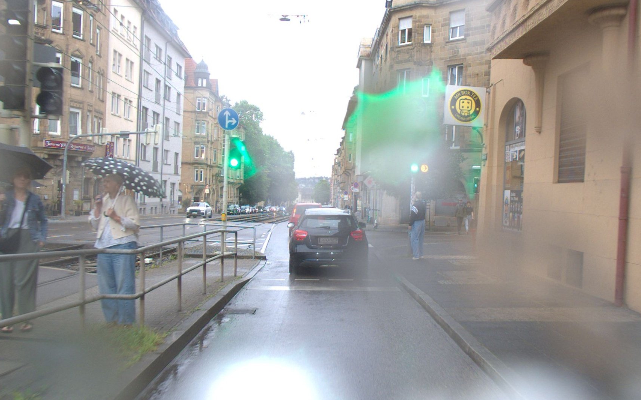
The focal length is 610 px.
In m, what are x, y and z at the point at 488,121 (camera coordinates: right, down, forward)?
(4.48, -2.01, 16.02)

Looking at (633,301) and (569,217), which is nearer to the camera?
(633,301)

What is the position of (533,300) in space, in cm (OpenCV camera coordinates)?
(326, 146, 917)

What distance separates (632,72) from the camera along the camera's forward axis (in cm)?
851

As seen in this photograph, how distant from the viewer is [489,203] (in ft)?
51.7

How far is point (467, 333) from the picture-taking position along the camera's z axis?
6.82 meters

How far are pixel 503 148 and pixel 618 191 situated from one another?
6.44 m

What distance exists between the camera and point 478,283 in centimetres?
1089

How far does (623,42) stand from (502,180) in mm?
6502

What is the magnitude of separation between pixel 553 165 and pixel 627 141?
120 inches

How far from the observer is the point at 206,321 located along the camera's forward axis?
7542 mm

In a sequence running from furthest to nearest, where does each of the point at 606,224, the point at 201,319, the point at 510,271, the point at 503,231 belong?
the point at 503,231 > the point at 510,271 > the point at 606,224 > the point at 201,319

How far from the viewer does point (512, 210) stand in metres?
15.1

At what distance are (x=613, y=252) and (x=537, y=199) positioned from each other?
136 inches

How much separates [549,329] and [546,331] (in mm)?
124

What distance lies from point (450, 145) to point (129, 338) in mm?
33930

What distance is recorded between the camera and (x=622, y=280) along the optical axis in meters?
8.57

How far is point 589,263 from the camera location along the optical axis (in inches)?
392

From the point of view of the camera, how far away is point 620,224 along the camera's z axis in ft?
29.0

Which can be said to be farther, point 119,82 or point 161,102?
point 161,102

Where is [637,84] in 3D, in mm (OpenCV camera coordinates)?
(4549, -1581, 8571)

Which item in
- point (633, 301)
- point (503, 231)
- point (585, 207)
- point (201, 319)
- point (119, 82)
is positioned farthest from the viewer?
point (119, 82)
